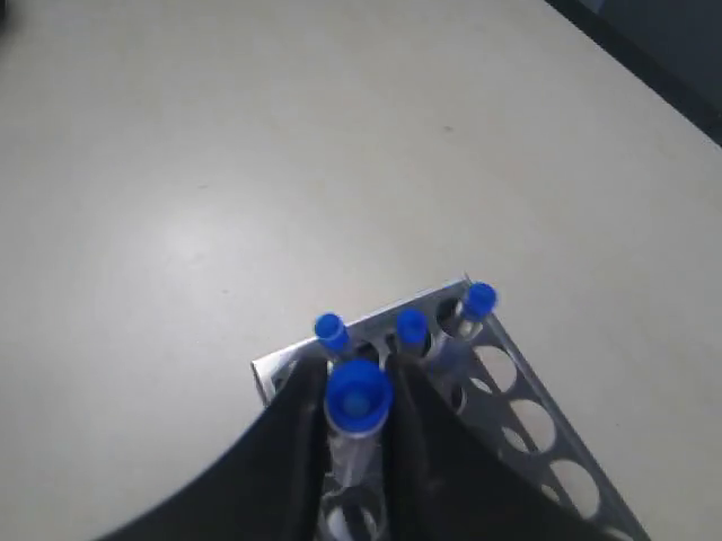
Question: Between the surface at (395, 46) and the surface at (675, 428), what's closest to the camera?
Answer: the surface at (675, 428)

Question: Could you tell me how far apart the surface at (77, 327) and the surface at (292, 285) really are? Report lengths in cm. No need to be exact.
Answer: about 13 centimetres

Question: camera to the surface at (77, 327) distance pls
Report lengths in cm. No need to be exact.
Answer: about 34 centimetres

Question: Is the surface at (218, 283) set back farther from the camera than the surface at (649, 180)?
Answer: no

Question: Give me the depth of the surface at (292, 285). Report lengths in cm. No need to be exact.
Answer: about 36 centimetres

Question: Looking at this photo, what's the depth of the surface at (47, 434)? Report lengths in cm. No need to be exact.
Answer: about 30 centimetres

Question: how far away is the surface at (218, 283) from the surface at (47, 434)
Report lengths in cm. No need to be exact.
Answer: about 12 centimetres

